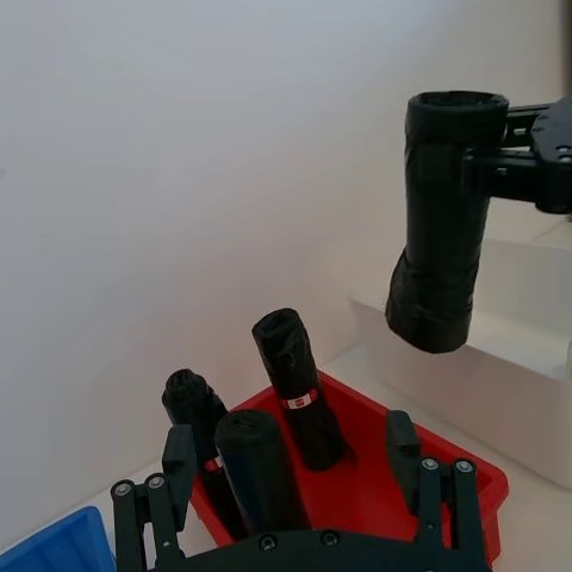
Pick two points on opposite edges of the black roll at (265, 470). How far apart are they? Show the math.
True span ~ 3.8 cm
Edges: (229, 481), (290, 463)
Span in the image = sqrt((290 - 229)**2 + (481 - 463)**2) = 64 px
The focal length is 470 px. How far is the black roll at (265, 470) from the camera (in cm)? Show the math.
Depth = focal length * true span / span in the image = 470 * 3.8 / 64 = 27.9 cm
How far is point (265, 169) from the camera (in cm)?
54.4
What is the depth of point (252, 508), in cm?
28.6
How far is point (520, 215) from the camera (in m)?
0.783
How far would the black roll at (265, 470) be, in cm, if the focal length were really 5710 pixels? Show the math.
Depth = focal length * true span / span in the image = 5710 * 3.8 / 64 = 339.0 cm
